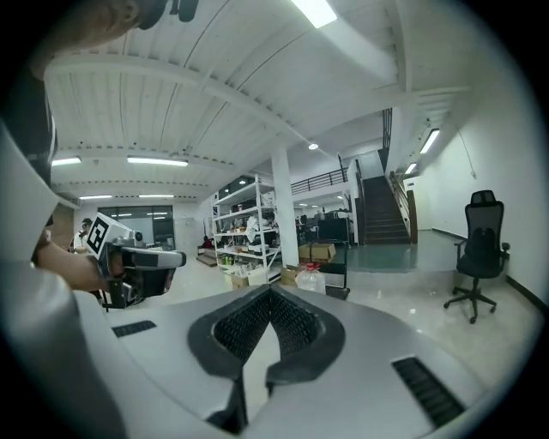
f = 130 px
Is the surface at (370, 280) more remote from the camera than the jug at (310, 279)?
yes
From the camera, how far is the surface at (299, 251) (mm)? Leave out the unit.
2573
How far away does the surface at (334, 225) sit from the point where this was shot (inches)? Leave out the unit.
127.0
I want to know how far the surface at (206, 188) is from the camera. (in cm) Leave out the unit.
472.3
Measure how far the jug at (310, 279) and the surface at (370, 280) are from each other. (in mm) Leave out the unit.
1155
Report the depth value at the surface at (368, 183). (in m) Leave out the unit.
5.399
